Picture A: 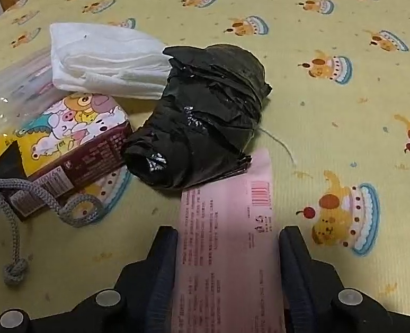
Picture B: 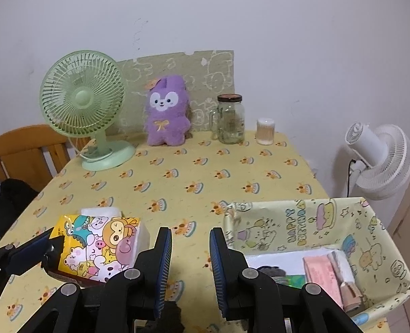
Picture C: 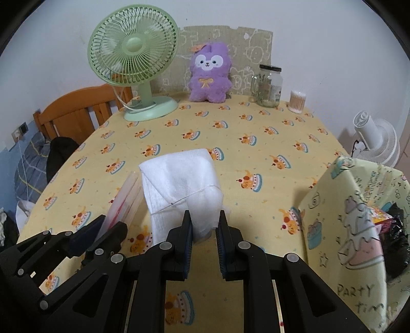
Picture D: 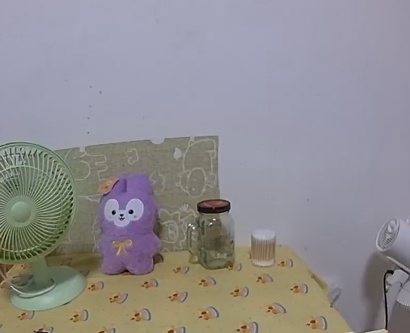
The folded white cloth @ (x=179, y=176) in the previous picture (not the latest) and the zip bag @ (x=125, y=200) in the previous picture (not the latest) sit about 2.7 in from each other.
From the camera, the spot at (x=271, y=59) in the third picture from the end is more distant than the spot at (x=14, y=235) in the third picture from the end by 12.0 in.
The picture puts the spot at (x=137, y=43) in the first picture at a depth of 7.0 in.
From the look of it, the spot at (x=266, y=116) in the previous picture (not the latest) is 15.3 in from the camera.
